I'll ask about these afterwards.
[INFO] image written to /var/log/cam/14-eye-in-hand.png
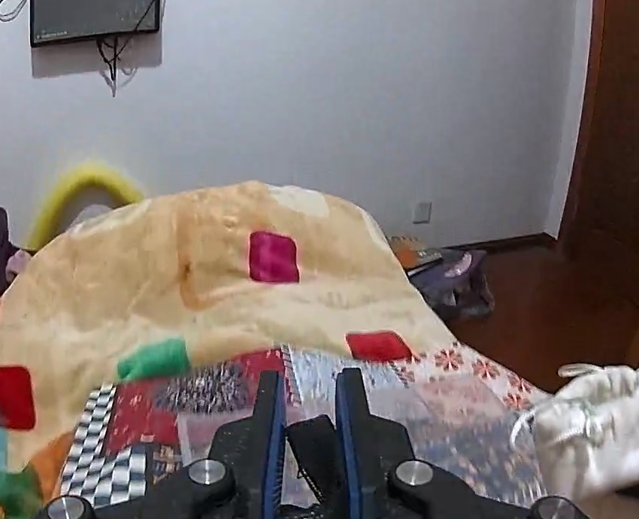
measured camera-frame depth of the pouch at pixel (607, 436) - 16 centimeters.
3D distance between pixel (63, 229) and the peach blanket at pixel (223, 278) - 95 centimeters.
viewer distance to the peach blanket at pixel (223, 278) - 71 centimeters.
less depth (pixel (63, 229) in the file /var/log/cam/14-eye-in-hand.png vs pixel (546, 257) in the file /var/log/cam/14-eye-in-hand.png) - Pixel (63, 229) in the file /var/log/cam/14-eye-in-hand.png.
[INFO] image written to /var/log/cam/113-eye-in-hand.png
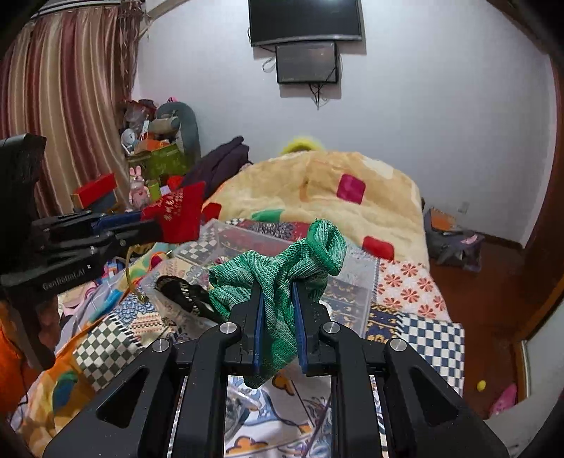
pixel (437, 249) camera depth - 105 centimeters.
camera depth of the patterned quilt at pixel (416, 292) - 36 centimeters.
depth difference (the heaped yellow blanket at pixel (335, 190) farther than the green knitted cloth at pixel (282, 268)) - 54 centimeters.
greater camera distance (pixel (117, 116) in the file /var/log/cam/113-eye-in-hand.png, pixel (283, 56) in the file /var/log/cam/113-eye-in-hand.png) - Pixel (117, 116) in the file /var/log/cam/113-eye-in-hand.png.
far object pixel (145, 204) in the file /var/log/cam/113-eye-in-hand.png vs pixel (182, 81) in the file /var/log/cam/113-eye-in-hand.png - Pixel (182, 81) in the file /var/log/cam/113-eye-in-hand.png.
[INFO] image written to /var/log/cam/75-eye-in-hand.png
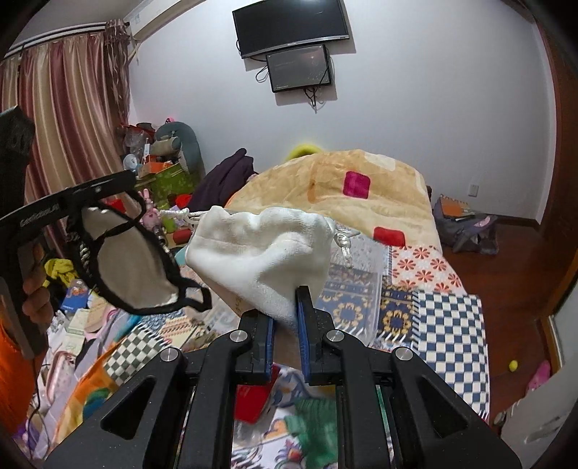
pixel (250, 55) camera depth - 109 centimeters.
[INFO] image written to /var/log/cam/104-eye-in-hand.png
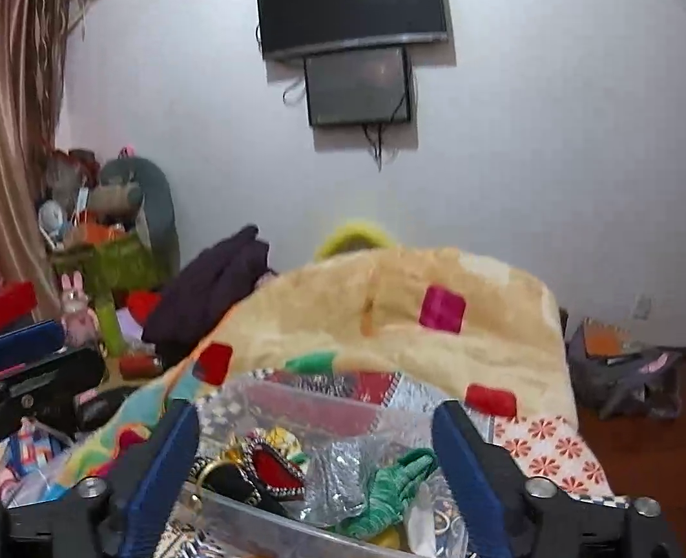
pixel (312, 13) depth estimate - 129 centimeters.
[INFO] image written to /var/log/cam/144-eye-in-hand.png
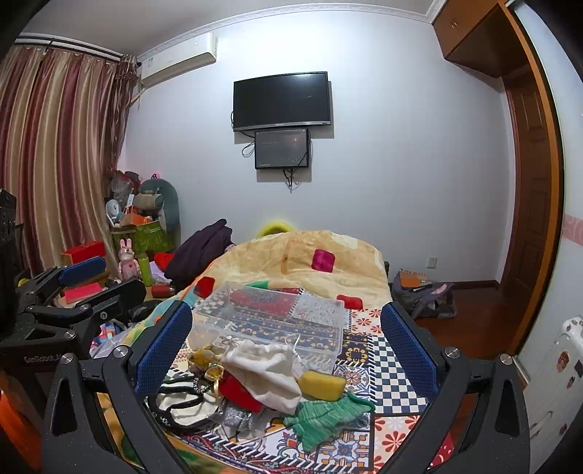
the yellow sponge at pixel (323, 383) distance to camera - 26 centimeters.
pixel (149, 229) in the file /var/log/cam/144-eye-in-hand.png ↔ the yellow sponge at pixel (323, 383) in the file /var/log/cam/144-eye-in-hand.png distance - 176 centimeters.
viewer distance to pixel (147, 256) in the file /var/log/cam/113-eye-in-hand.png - 62 centimeters.
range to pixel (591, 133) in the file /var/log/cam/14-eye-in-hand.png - 190 centimeters.
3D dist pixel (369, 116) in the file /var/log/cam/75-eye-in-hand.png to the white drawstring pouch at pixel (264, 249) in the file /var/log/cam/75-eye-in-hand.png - 147 centimeters.
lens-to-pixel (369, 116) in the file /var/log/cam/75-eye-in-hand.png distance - 120 centimeters.
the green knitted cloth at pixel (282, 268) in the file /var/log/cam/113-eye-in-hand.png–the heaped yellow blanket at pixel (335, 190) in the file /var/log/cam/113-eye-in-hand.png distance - 59 centimeters.
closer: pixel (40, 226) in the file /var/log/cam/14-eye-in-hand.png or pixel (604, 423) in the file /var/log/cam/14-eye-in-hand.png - Pixel (604, 423) in the file /var/log/cam/14-eye-in-hand.png.
